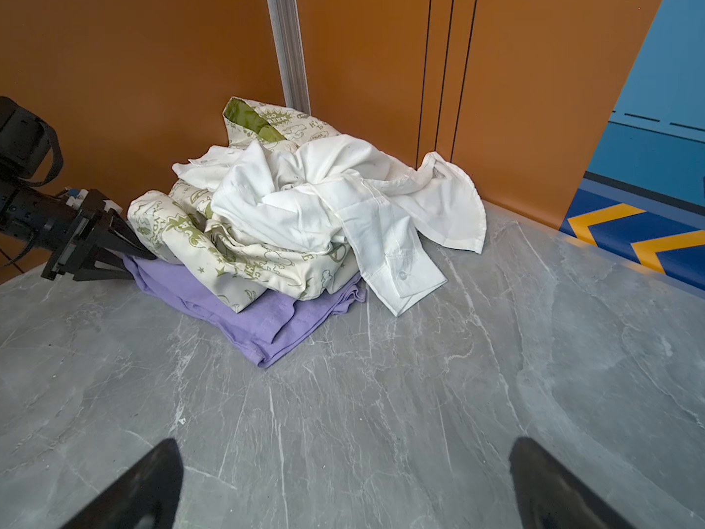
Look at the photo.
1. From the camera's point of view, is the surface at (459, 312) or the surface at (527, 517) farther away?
surface at (459, 312)
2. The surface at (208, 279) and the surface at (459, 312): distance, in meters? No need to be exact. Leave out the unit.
0.29
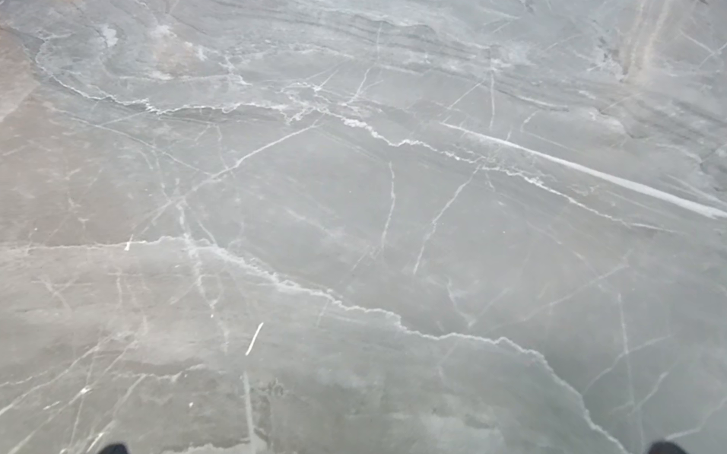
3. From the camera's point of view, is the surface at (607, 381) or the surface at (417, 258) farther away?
surface at (417, 258)
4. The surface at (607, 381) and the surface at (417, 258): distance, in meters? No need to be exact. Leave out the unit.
0.08
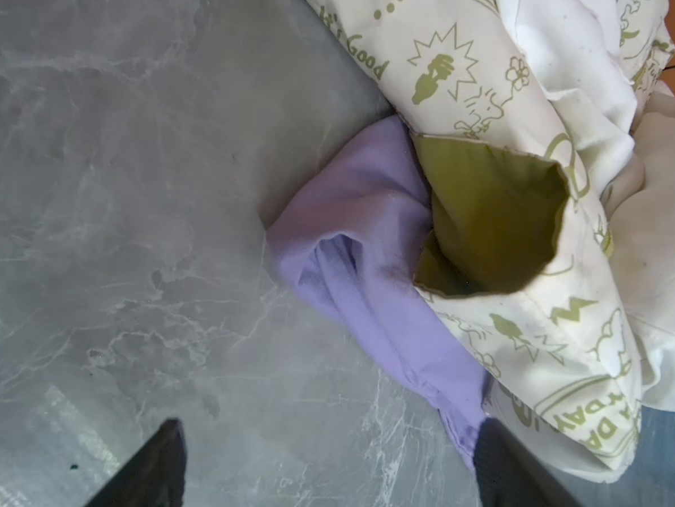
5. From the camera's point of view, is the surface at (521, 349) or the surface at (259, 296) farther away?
surface at (259, 296)
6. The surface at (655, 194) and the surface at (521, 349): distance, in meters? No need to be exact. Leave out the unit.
0.14
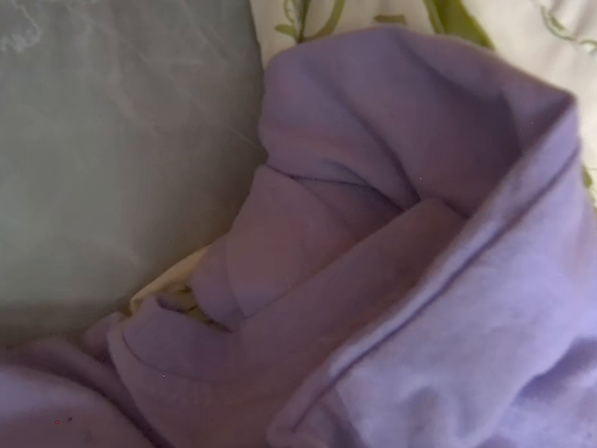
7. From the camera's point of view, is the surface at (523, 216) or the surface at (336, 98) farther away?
surface at (336, 98)
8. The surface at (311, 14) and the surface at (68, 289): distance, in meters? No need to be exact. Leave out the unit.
0.12
